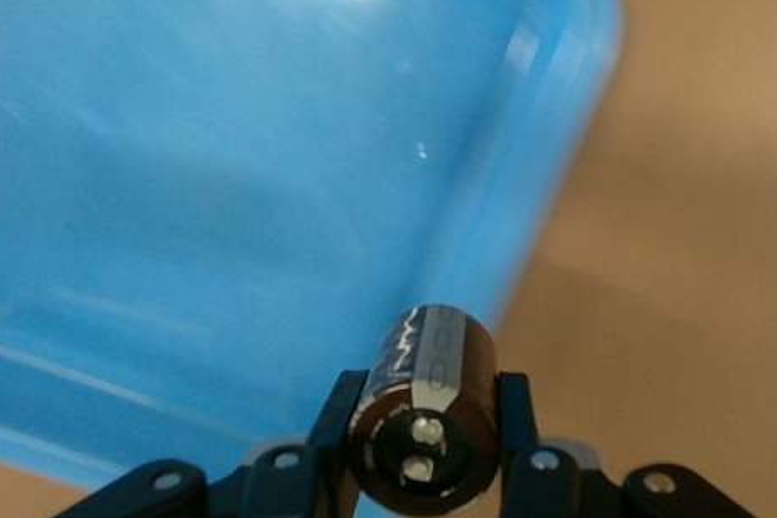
Input: The capacitor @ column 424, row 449 is where the blue tray @ column 266, row 70 has to end up. Which way does it move, left or right?
Output: Right.
Input: Imagine the robot picked up the capacitor and placed it at the blue tray @ column 266, row 70. Would it have moved the object closer to the camera or farther from the camera?
Output: Farther.
Input: To reach the blue tray @ column 266, row 70 in this image, which way should the capacitor go vertically?
Output: Up.
Input: Is the capacitor less than 5 cm wide?
Output: Yes.
